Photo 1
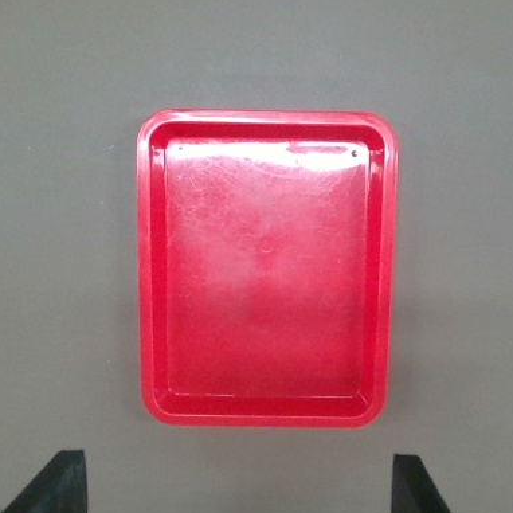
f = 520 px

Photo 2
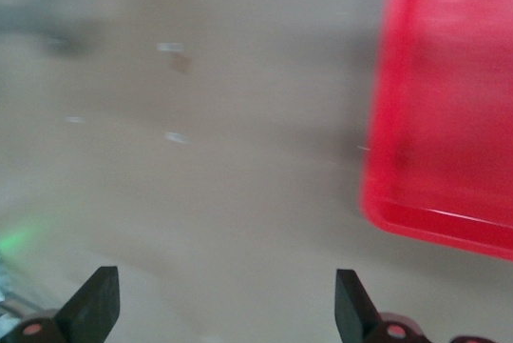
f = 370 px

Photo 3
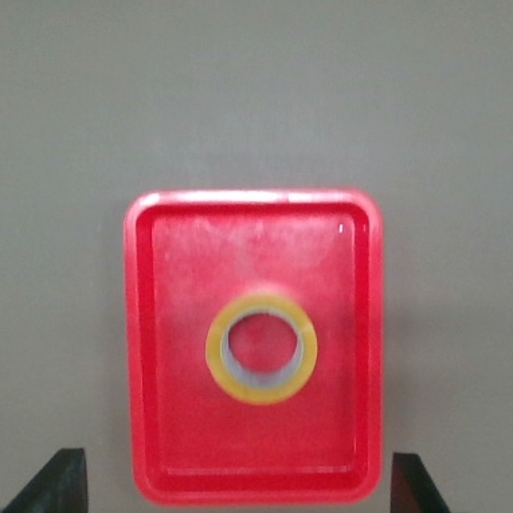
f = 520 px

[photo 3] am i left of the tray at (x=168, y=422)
No.
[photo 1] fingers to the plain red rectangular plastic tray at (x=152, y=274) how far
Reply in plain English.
My estimate: 40.4 centimeters.
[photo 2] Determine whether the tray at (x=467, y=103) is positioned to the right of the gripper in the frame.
Yes.
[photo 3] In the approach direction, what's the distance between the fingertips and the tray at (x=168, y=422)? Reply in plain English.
Something like 39.7 centimeters.
